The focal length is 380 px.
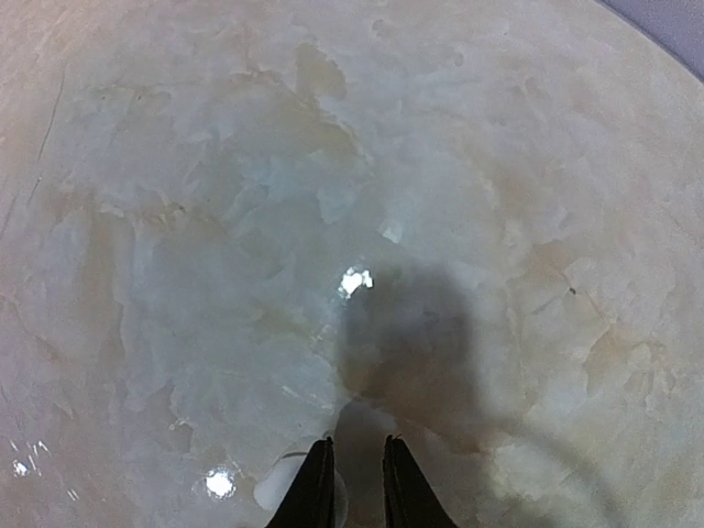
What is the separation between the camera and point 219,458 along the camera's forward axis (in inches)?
4.00

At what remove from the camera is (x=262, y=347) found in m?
0.11

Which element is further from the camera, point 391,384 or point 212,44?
point 212,44

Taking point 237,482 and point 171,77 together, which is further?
point 171,77

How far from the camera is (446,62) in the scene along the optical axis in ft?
0.38

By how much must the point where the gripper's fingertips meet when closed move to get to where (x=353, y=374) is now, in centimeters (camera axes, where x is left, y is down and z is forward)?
(0.1, -2.1, 1.0)

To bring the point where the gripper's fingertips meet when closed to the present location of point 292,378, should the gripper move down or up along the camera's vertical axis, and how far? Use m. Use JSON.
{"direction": "up", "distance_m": 0.019}

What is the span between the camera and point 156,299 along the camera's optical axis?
0.11 meters

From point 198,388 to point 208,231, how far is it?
4.9cm

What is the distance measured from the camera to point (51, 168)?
0.12m

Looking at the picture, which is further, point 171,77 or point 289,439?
point 171,77

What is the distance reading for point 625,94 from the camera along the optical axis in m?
0.11

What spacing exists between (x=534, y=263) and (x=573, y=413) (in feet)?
0.16

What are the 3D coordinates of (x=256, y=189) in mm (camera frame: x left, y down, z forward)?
(30, -23, 113)

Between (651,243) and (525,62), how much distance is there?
79 millimetres

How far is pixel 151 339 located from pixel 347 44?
121mm

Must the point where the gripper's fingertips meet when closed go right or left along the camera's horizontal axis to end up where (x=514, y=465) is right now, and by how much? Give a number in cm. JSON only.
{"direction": "right", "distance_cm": 4.8}

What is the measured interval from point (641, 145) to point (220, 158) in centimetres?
15.2

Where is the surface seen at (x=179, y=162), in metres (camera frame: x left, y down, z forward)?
(0.060, -0.034, 0.116)

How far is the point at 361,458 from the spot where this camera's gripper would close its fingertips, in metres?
0.007

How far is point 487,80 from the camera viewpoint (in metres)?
0.11

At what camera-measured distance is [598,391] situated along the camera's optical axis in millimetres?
97

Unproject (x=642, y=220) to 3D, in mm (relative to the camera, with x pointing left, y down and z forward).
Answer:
(-101, -15, 103)

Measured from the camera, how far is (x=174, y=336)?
108 mm
